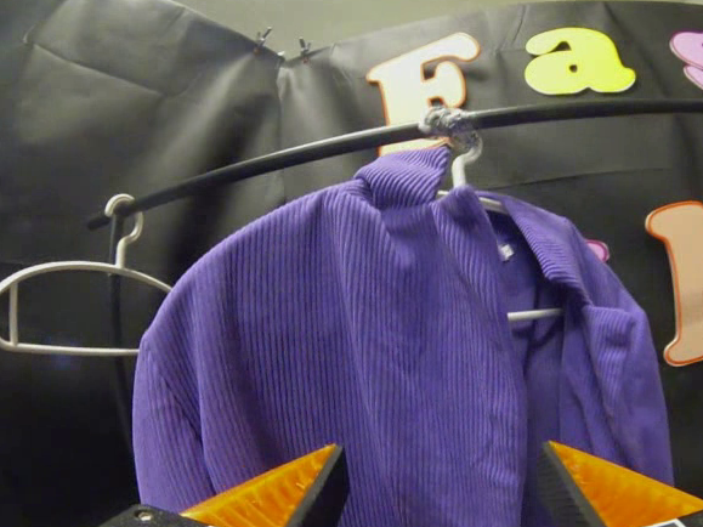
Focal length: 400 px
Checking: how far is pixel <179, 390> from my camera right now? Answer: 16.0 cm.
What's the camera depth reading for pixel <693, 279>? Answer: 40.3 cm.
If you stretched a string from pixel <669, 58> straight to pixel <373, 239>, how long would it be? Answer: 85.0 cm.
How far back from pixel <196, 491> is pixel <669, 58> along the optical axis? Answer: 35.3 cm.
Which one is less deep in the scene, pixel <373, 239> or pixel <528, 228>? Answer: Pixel <373, 239>.
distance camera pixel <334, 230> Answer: 19.2 cm.
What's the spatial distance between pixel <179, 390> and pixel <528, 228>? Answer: 22.2 cm.
